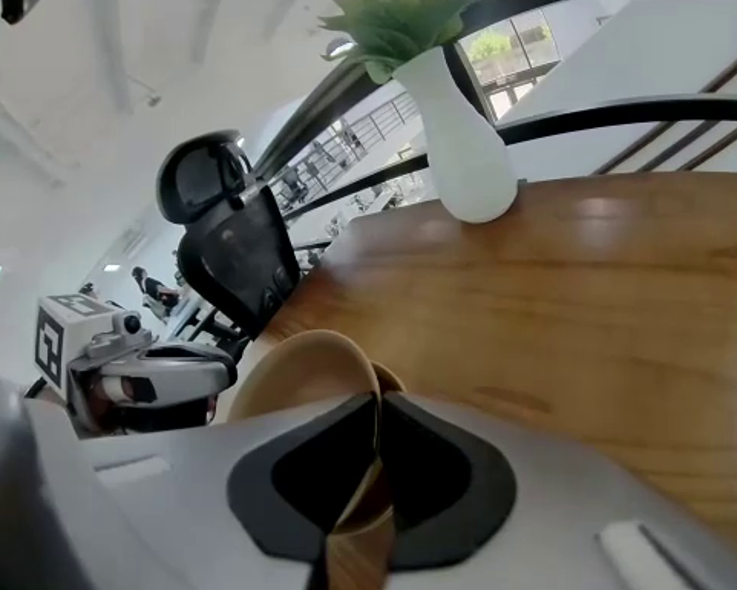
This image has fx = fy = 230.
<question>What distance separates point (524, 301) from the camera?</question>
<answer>17.7 cm</answer>
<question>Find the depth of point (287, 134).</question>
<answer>52.8 cm</answer>
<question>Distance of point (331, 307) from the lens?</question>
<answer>35.5 cm</answer>
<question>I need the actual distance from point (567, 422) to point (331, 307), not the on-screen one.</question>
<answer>31.2 cm</answer>
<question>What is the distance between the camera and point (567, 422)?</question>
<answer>10.9 cm</answer>
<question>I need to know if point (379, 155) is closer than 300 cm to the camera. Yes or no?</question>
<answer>no</answer>
